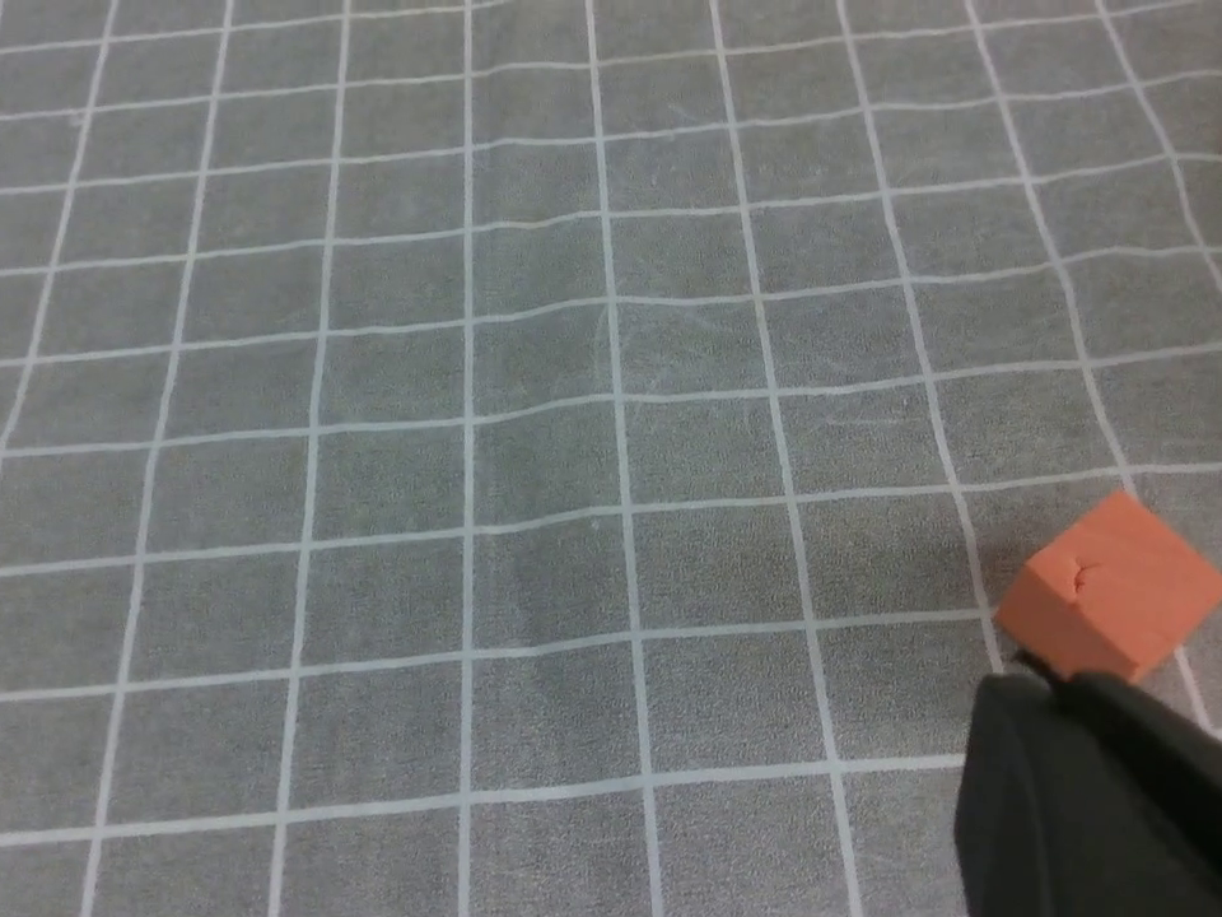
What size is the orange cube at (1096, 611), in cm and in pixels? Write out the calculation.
Physical span: about 4.4 cm
Edges: (1049, 663), (1171, 530)
Apparent span = sqrt((1171 - 1049)^2 + (663 - 530)^2) = 180 px
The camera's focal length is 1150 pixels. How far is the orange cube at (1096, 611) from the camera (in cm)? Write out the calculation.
Depth = focal length * physical span / apparent span = 1150 * 4.4 / 180 = 28.1 cm
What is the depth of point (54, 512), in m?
0.345
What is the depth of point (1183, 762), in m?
0.097
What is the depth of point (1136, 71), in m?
0.414
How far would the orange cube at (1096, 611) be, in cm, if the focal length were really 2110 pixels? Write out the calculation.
Depth = focal length * physical span / apparent span = 2110 * 4.4 / 180 = 51.6 cm
